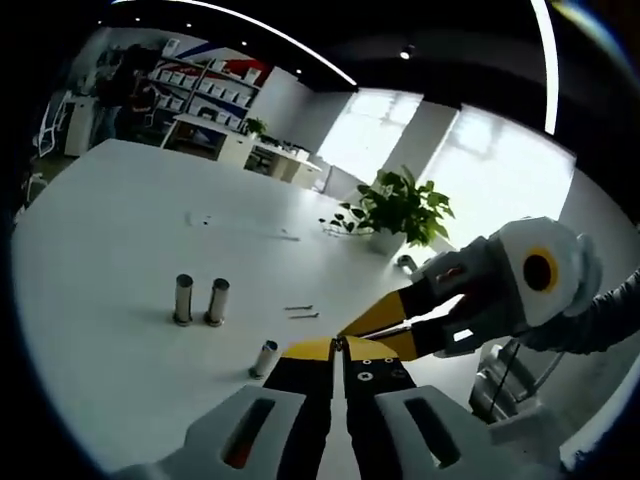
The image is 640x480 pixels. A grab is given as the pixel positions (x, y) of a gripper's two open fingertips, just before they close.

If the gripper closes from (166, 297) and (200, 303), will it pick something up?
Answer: Yes

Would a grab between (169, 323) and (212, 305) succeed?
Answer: No

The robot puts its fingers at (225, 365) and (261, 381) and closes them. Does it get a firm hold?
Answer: No

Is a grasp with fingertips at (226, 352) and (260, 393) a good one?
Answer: No

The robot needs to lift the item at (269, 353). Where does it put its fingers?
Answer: [[261, 384], [266, 339]]

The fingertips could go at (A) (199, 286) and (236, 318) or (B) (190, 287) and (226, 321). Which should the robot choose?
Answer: A

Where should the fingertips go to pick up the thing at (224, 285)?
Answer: [[201, 297], [233, 307]]

